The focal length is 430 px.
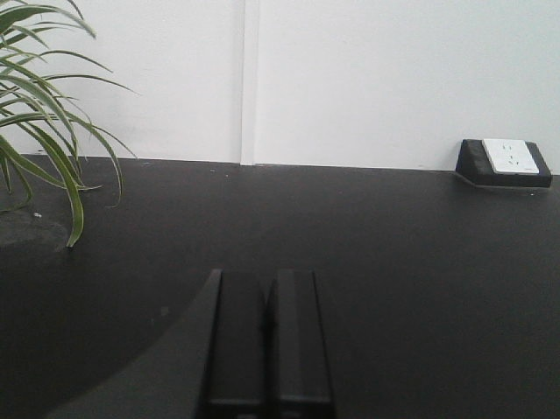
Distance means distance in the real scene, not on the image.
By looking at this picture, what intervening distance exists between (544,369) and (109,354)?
355 millimetres

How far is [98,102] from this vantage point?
0.790 metres

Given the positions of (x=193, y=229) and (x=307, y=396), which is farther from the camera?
(x=193, y=229)

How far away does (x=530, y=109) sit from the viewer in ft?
2.852

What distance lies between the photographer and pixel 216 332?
0.303ft

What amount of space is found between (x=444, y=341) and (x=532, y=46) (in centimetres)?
68.5

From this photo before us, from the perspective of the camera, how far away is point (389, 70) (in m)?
0.814

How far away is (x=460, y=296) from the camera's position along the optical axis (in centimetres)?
46.5

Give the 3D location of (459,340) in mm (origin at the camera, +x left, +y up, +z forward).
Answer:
(-160, -117, 398)

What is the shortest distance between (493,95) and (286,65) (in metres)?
0.412

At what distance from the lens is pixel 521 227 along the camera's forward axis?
0.634m

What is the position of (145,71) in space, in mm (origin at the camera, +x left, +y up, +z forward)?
(245, 252, 776)

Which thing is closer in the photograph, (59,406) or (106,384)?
(106,384)

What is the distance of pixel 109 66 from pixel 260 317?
30.95 inches

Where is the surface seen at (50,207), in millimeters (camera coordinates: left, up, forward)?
(322, 3, 605)

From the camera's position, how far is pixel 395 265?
0.517 metres

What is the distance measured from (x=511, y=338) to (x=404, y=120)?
21.25 inches

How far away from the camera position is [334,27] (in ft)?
2.547

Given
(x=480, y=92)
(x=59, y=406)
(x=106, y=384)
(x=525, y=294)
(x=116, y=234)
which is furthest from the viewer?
(x=480, y=92)

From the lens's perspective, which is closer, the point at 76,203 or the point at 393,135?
the point at 76,203

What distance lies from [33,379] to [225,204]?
14.84 inches

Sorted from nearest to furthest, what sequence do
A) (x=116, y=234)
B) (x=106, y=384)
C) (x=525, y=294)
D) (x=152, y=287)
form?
(x=106, y=384) → (x=152, y=287) → (x=525, y=294) → (x=116, y=234)

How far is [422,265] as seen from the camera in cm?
52.1
